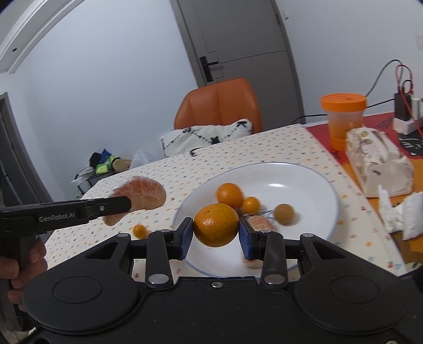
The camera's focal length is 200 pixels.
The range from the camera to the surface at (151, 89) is 63.4 inches.
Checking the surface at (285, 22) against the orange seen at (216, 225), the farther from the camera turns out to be the surface at (285, 22).
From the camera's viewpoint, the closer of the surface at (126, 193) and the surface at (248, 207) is the surface at (126, 193).
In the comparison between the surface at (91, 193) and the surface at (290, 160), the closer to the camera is the surface at (290, 160).
